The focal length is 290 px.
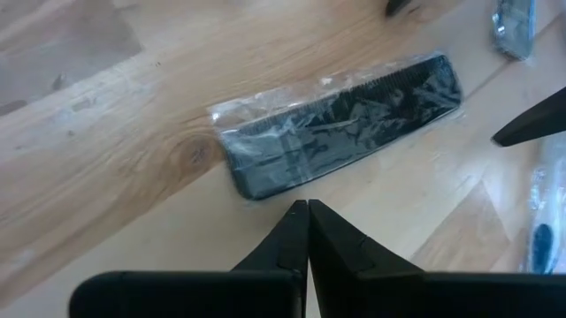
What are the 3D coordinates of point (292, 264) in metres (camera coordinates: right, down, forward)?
(0.002, 0.021, 0.060)

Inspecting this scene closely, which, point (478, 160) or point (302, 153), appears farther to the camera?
point (478, 160)

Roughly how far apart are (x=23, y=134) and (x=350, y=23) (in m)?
0.125

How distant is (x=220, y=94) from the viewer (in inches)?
4.03

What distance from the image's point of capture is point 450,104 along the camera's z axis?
149 millimetres

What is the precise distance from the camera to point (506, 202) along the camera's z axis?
0.167 metres

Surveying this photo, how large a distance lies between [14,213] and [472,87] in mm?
203

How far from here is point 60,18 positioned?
0.275 feet

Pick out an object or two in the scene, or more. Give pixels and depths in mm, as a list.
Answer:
- comb (340,115): 122 mm

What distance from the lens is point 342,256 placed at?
64 mm

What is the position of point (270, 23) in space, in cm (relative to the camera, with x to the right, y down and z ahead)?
(-0.6, -5.4, 11.1)

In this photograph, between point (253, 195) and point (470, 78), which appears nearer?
point (253, 195)

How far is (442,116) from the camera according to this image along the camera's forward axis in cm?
14.7

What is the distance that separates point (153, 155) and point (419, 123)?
4.70 inches

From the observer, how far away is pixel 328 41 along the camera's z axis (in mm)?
121

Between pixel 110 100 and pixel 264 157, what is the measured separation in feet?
0.176

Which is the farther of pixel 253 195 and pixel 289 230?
pixel 253 195

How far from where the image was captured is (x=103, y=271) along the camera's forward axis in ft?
0.283
